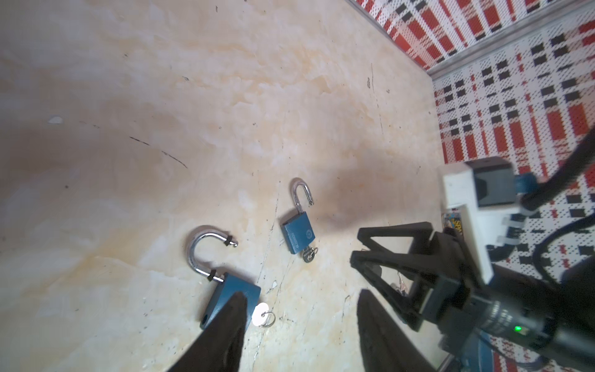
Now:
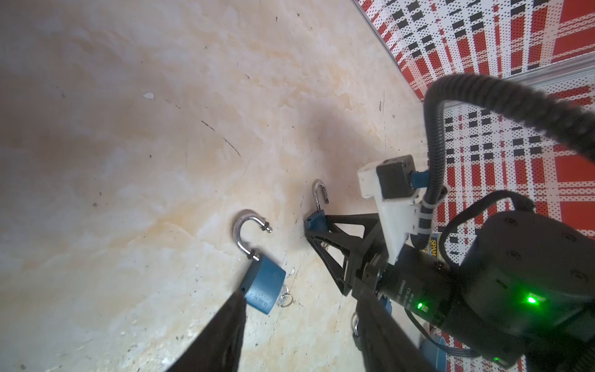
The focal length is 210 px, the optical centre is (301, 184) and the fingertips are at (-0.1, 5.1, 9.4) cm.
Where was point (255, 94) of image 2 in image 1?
[198, 96]
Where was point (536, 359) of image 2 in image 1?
out of view
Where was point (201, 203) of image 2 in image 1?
[141, 228]
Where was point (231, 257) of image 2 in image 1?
[188, 282]
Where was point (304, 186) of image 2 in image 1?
[278, 187]
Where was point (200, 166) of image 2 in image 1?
[135, 187]
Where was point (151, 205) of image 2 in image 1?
[74, 241]
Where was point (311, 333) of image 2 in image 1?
[308, 349]
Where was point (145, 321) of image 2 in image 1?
[82, 369]
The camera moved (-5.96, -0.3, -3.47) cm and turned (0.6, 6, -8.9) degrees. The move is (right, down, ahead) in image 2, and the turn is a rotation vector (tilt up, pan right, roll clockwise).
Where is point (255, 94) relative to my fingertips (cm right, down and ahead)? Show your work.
Match in image 1: (198, 96)
Lens distortion: small
With the camera's turn undone = (198, 96) rotated by (-0.6, -6, 8.9) degrees = (186, 76)
Disparity in x = 186 - 255 = -69 px
Pixels from centre = 186 - 301 = -115 px
Depth = (focal length * move right - pixels from centre * move ahead) / disparity = (210 * (-5.96) - (-115) * (-3.47)) / (-69) = (-1251.6 - 399.05) / (-69) = -1650.65 / (-69) = 23.9 cm
Right of the camera ≈ -5.3 cm
Down from the camera ≈ -9.6 cm
Offset = (right, down, depth) - fingertips = (-5.3, -9.6, 23.9) - (-0.1, 5.1, 9.4) = (-5.2, -14.7, 14.5) cm
Between the fingers? no
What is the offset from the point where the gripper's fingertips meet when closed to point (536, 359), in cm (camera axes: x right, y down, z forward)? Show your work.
Match in image 1: out of view, so can't triangulate
Estimated depth ≈ 15.2 cm
Right of the camera ≈ 17.1 cm
Down from the camera ≈ 11.9 cm
Offset = (right, down, depth) - fingertips = (17.1, 11.9, 15.2) - (-0.1, 5.1, 9.4) = (17.2, 6.8, 5.8) cm
Between the fingers? no
